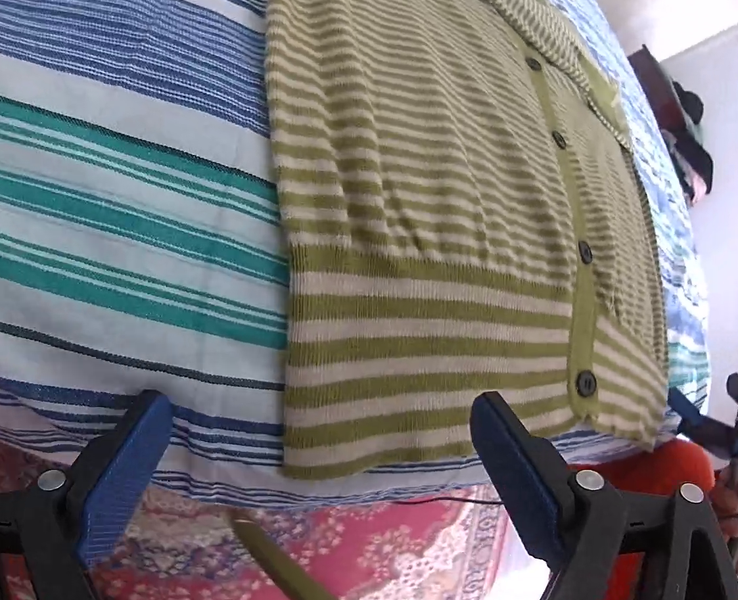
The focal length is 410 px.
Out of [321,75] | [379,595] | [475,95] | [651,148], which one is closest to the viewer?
[321,75]

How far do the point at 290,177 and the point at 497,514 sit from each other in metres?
0.995

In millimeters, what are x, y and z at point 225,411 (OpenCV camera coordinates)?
(-40, 32, 108)

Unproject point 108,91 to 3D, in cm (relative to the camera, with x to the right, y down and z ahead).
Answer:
(-7.5, -6.2, 9.0)

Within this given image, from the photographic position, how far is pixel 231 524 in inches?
20.19

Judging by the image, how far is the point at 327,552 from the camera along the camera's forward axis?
0.594 metres

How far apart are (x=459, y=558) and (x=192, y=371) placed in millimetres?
919

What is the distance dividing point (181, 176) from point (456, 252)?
0.337ft

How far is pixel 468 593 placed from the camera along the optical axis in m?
0.783

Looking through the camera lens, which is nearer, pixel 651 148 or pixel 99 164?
pixel 99 164

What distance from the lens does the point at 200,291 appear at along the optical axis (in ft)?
0.341

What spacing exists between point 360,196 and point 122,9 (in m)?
0.109

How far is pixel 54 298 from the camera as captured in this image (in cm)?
7.9

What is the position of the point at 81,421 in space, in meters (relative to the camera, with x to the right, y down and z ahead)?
(-0.076, 0.034, 0.086)

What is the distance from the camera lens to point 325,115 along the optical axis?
0.129 metres

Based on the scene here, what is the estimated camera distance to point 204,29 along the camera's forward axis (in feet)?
0.372

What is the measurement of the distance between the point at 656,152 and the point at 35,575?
893 mm

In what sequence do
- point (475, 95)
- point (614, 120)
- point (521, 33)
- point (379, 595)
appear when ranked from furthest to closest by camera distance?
1. point (379, 595)
2. point (614, 120)
3. point (521, 33)
4. point (475, 95)

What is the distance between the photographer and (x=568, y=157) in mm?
255

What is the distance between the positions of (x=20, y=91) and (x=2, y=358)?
76mm

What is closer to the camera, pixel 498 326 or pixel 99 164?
pixel 99 164

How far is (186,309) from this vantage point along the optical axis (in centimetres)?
10.1

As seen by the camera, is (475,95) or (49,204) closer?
(49,204)
